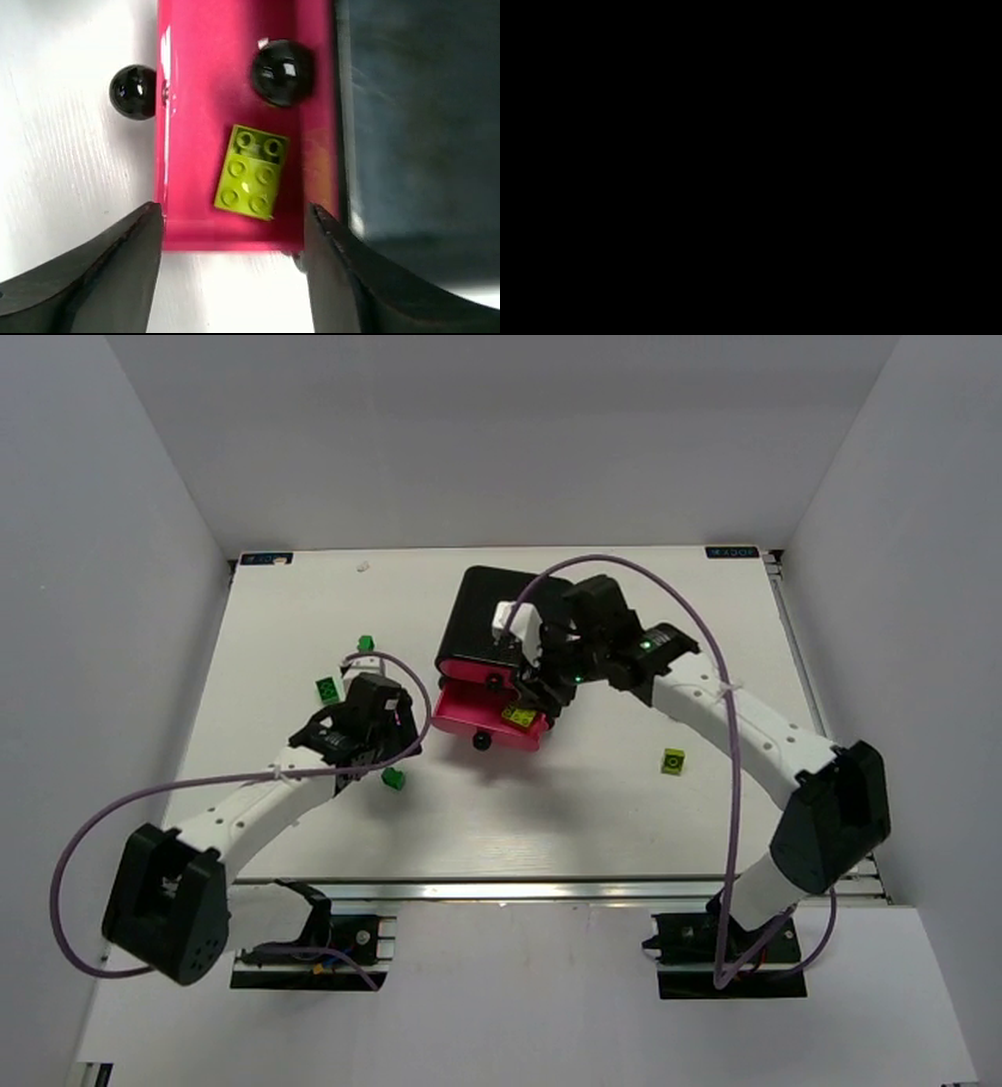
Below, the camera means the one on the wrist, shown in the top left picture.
Distance from the claw tips to the yellow-green lego at <252, 173> is estimated at 112 millimetres.
